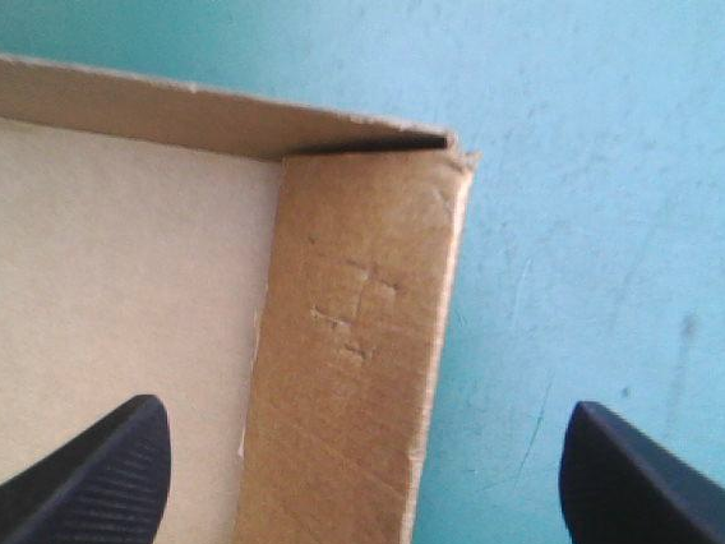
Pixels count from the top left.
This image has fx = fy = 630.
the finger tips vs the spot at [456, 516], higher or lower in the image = higher
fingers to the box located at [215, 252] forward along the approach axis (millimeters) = 152
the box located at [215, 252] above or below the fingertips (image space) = above
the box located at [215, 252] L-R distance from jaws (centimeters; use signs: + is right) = -6.3
